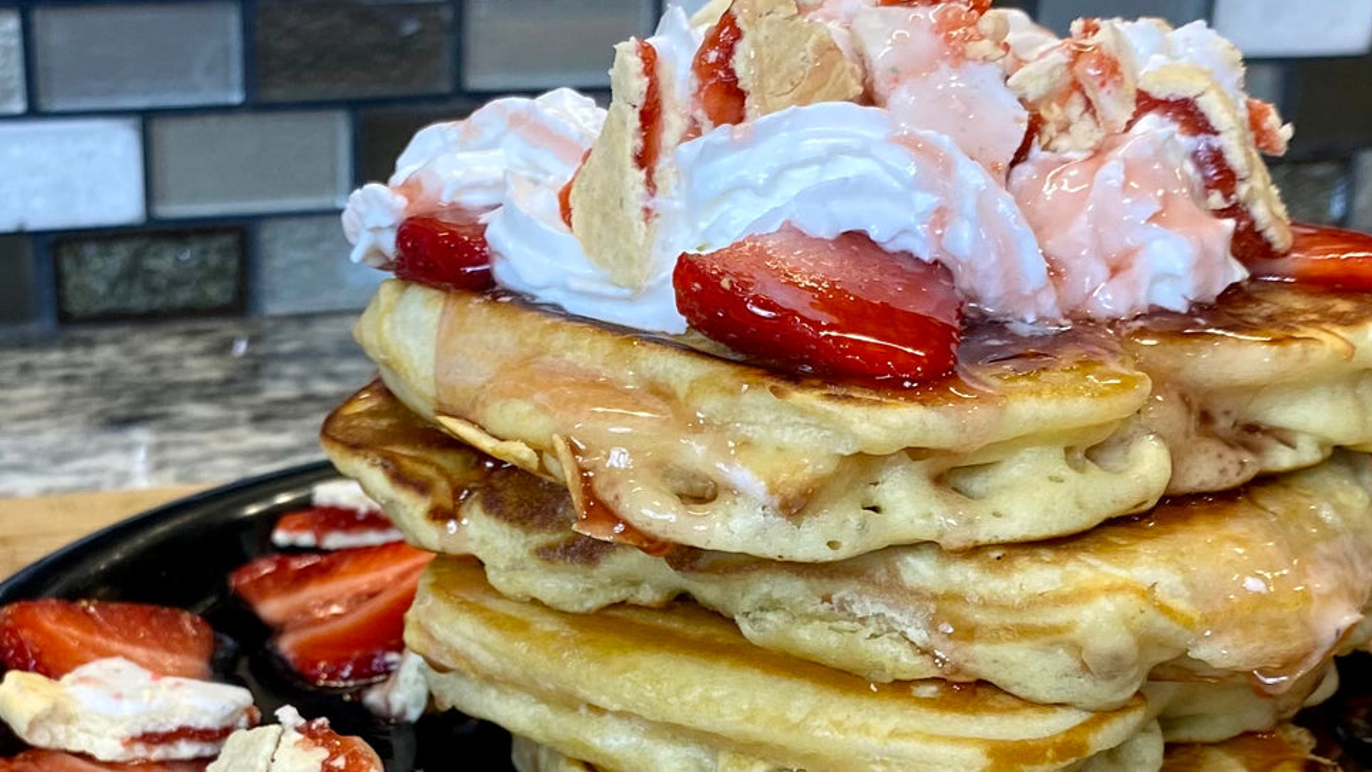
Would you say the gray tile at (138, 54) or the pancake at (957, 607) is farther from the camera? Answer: Given the gray tile at (138, 54) and the pancake at (957, 607), the farther one from the lens is the gray tile.
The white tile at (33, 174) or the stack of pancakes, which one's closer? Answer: Depth-wise, of the stack of pancakes and the white tile at (33, 174), the nearer is the stack of pancakes.
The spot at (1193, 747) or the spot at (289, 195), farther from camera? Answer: For the spot at (1193, 747) versus the spot at (289, 195), the deeper object is the spot at (289, 195).
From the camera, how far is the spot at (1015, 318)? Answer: The picture puts the spot at (1015, 318) at a depth of 15.2 inches.
